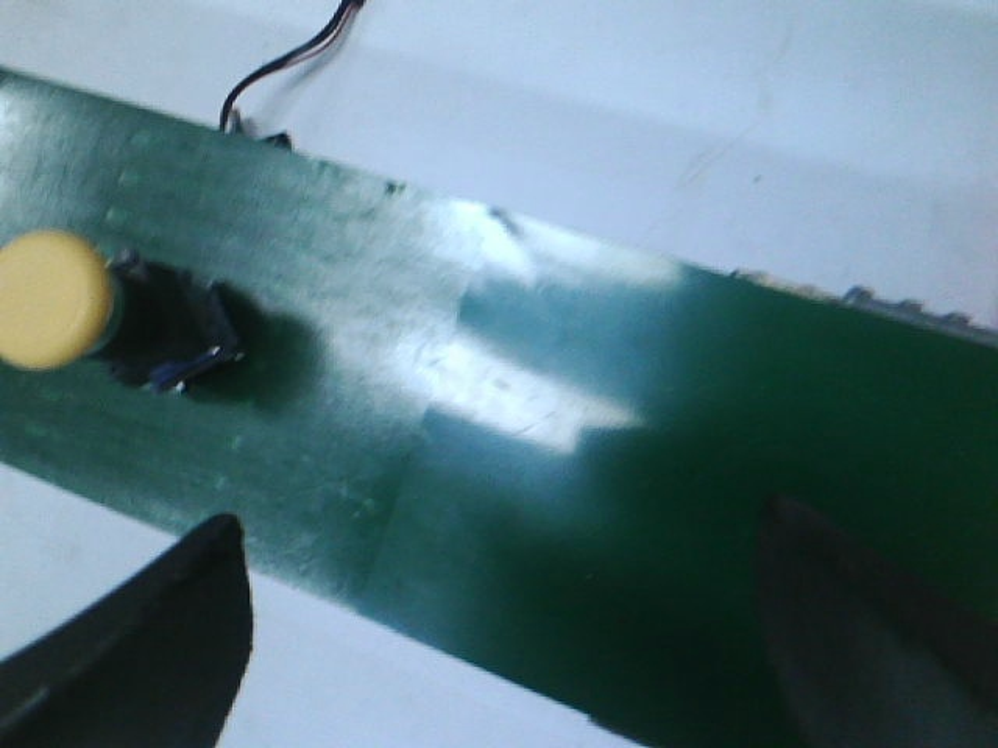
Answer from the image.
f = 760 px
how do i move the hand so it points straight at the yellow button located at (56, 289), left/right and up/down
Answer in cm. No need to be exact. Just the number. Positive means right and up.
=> (-11, 2)
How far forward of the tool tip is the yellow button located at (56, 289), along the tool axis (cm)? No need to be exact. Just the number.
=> 9
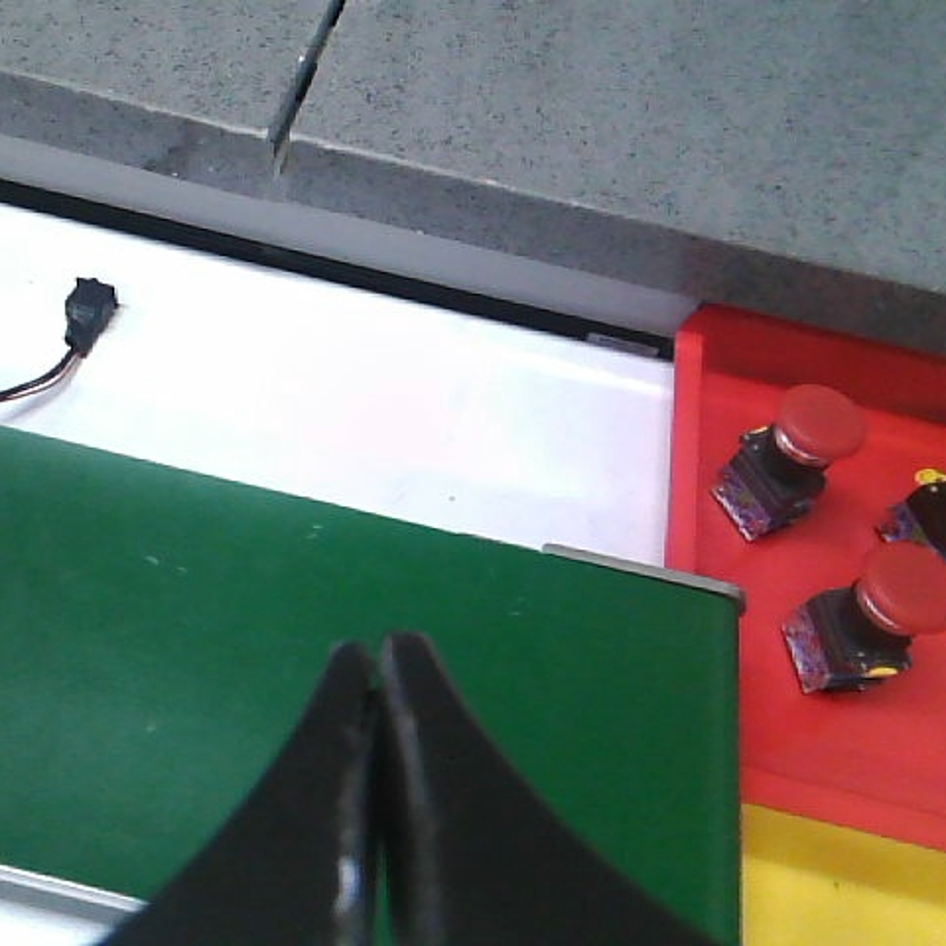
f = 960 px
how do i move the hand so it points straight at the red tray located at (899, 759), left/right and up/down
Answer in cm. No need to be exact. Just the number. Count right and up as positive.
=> (22, -19)
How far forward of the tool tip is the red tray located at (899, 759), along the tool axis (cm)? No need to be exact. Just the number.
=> 23
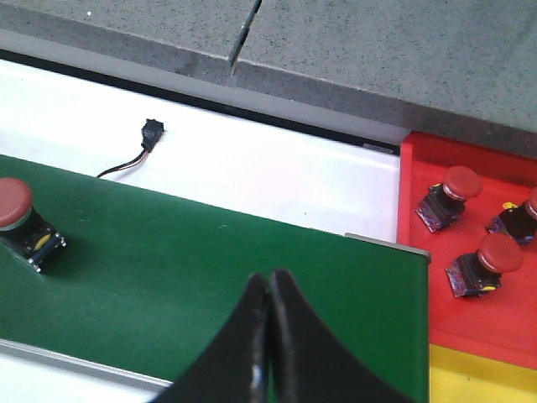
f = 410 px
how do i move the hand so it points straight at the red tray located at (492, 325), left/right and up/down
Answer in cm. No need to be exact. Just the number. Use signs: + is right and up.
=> (22, -19)
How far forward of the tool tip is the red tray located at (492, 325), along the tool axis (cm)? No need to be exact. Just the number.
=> 23
